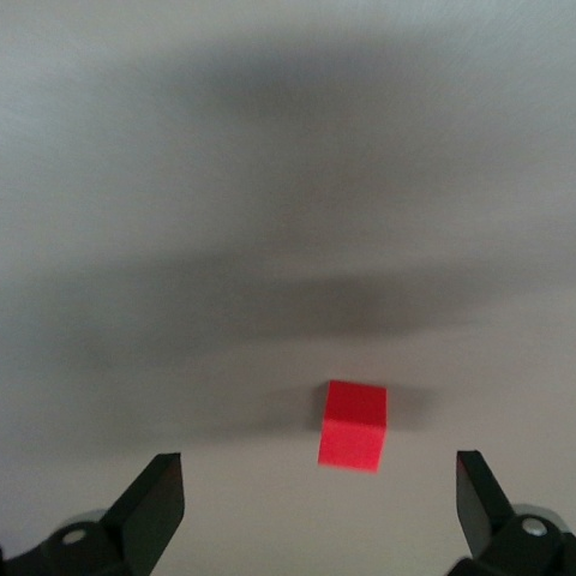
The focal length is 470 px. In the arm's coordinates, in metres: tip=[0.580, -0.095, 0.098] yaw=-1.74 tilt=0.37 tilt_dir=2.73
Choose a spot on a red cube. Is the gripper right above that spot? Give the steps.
Red cube: at (354, 425)
Going straight down, the gripper lands at: (346, 308)
Error right in the image ≈ 0.006 m
Error up in the image ≈ -0.057 m
Image right, in the arm's axes = (cos(yaw), sin(yaw)) = (cos(-1.74), sin(-1.74)) = (-0.168, -0.986)
Image up, in the arm's axes = (-sin(yaw), cos(yaw)) = (0.986, -0.168)
Move = error right × image right + error up × image up = 0.006 × (-0.168, -0.986) + (-0.057) × (0.986, -0.168) = (-0.057, 0.004) m
Target = tip + move = (0.580, -0.095) + (-0.057, 0.004) = (0.523, -0.091) m
Distance to move = √((-0.057)² + 0.004²) = 0.057 m
Lined up (within 0.02 m)? 0.057 ≥ 0.02, so no
